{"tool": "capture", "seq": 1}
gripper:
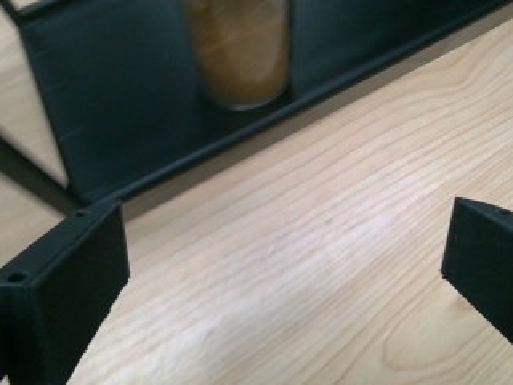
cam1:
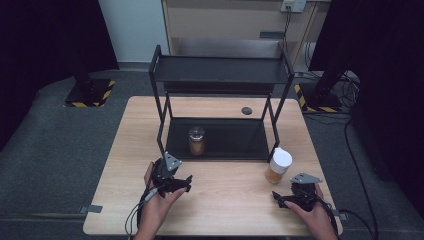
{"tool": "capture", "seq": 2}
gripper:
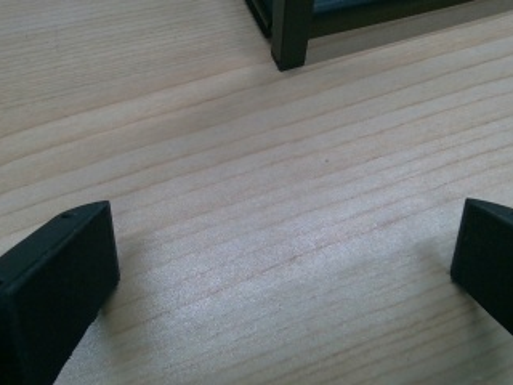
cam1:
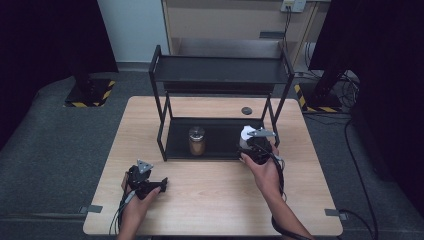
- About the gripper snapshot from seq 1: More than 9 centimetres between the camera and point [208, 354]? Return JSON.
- {"value": true}
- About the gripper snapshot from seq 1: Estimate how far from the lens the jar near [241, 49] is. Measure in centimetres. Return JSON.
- {"value_cm": 16.8}
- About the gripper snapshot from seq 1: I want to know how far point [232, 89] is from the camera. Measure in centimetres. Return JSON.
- {"value_cm": 18.6}
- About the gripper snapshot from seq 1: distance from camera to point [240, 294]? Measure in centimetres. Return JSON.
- {"value_cm": 14.9}
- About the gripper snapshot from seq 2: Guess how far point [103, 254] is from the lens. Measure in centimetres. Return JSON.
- {"value_cm": 6.9}
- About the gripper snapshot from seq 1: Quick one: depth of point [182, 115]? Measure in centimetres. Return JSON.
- {"value_cm": 19.1}
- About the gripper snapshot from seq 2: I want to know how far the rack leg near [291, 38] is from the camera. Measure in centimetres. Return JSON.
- {"value_cm": 10.1}
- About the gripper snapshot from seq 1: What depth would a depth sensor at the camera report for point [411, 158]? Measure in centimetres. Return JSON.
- {"value_cm": 17.6}
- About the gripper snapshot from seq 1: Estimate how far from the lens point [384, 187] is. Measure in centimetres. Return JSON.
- {"value_cm": 16.9}
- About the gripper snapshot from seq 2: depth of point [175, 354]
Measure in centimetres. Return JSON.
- {"value_cm": 7.5}
